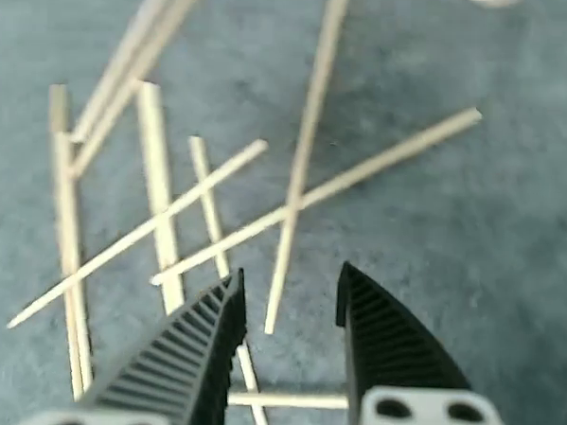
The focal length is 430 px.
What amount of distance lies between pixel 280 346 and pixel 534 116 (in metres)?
0.18

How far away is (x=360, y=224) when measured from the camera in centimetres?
22.9

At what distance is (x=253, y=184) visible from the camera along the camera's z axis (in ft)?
0.83

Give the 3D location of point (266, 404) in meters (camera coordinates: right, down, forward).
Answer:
(-0.009, 0.106, 0.237)

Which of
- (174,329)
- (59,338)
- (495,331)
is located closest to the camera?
(174,329)

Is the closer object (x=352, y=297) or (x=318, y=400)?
(x=352, y=297)

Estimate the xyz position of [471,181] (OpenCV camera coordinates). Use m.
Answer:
(0.094, -0.016, 0.213)

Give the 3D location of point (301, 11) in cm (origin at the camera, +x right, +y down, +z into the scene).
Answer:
(1.1, -12.0, 25.6)

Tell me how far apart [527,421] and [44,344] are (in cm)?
29.2

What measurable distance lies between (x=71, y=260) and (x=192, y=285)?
3.73 inches

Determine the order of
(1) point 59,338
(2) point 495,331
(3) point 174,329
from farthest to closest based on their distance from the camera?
(1) point 59,338 → (2) point 495,331 → (3) point 174,329

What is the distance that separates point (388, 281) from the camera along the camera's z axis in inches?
8.75

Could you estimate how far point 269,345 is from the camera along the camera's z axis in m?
0.24

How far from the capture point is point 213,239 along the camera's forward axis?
0.26m

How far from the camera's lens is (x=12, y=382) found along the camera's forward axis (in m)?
0.30

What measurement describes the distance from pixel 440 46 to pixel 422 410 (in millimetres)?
200

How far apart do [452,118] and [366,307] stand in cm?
14.4

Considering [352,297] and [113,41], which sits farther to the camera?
[113,41]

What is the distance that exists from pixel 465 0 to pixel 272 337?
0.675 feet

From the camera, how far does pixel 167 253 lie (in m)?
0.27

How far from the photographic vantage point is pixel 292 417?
0.764ft

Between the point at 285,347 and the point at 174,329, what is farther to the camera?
the point at 285,347

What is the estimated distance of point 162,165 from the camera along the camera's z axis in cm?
27.6
